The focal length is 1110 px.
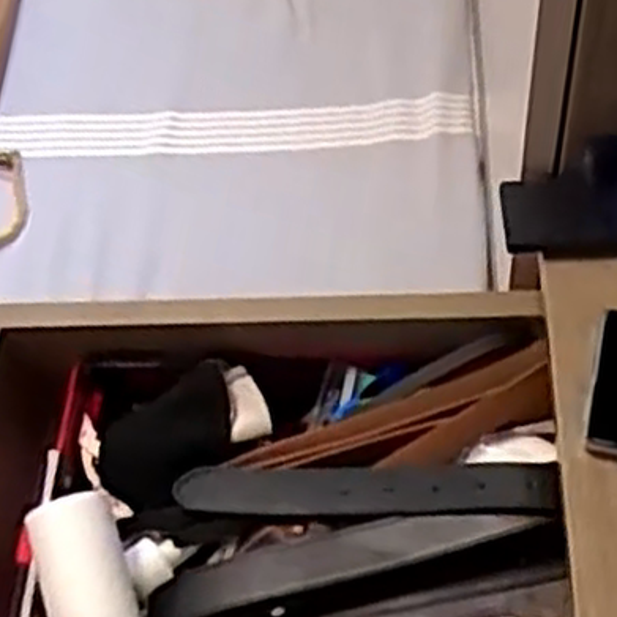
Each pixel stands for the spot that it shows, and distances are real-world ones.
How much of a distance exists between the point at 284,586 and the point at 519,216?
22.1 cm

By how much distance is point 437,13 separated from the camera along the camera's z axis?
105.5 centimetres

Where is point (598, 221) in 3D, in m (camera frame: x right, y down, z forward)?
(0.146, -0.044, 0.548)

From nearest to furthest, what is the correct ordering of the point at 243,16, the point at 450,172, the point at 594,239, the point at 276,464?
the point at 594,239 → the point at 276,464 → the point at 450,172 → the point at 243,16

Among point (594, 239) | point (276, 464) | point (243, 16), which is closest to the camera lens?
point (594, 239)

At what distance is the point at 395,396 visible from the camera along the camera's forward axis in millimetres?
624

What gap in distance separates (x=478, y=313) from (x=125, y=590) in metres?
0.236

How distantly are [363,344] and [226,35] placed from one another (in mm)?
560

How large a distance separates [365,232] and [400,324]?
35.4 centimetres

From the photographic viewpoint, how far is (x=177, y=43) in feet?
3.646

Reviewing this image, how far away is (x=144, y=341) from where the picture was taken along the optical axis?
25.45 inches

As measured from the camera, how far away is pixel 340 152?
3.220 ft

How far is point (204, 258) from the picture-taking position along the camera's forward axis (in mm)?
1014

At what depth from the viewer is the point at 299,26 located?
42.69 inches

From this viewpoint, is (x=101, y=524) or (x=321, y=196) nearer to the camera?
(x=101, y=524)

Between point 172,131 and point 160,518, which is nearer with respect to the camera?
point 160,518

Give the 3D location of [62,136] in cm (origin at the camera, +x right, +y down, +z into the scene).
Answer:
(-22.0, -15.5, 100.9)

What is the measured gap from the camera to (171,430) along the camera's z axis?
0.634m

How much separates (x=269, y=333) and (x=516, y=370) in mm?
140

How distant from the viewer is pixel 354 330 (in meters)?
0.630

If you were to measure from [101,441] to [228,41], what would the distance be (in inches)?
22.26

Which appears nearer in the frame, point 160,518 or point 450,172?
point 160,518

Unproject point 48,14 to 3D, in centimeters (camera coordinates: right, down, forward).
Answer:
(-26.5, -30.1, 114.2)
